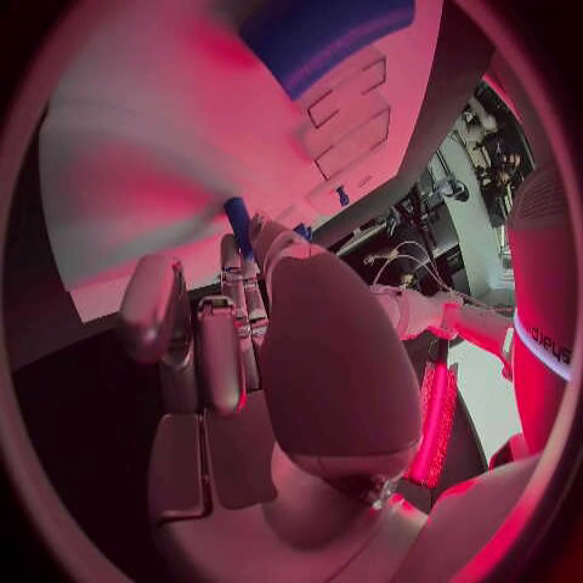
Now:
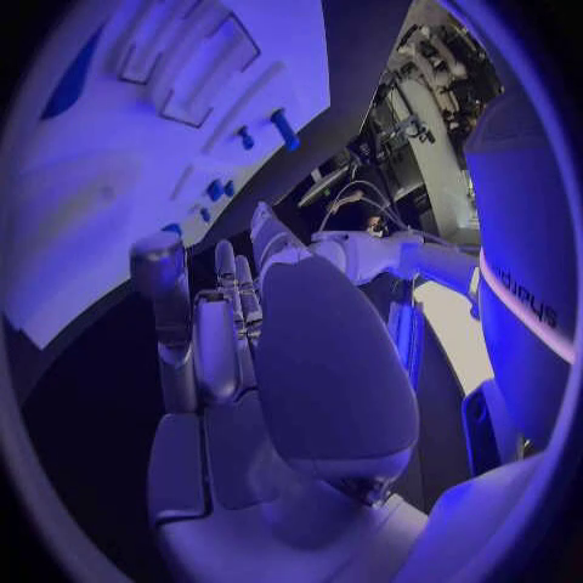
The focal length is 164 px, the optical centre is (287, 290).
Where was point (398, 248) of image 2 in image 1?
[442, 307]
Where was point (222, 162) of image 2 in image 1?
[313, 209]
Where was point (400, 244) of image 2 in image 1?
[443, 304]
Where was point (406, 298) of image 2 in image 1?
[441, 358]
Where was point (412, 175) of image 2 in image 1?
[447, 234]
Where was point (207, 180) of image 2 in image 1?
[296, 221]
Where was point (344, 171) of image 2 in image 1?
[382, 228]
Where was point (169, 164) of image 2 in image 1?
[281, 198]
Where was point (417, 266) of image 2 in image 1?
[456, 326]
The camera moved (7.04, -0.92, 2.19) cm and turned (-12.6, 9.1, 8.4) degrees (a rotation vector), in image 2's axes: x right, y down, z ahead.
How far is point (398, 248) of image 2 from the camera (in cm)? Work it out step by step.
Match in image 1: (442, 307)
Lens distortion: too large to triangulate
Depth ≈ 38.5 cm
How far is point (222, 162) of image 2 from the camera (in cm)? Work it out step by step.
Match in image 1: (313, 209)
Lens distortion: too large to triangulate
Depth ≈ 18.0 cm
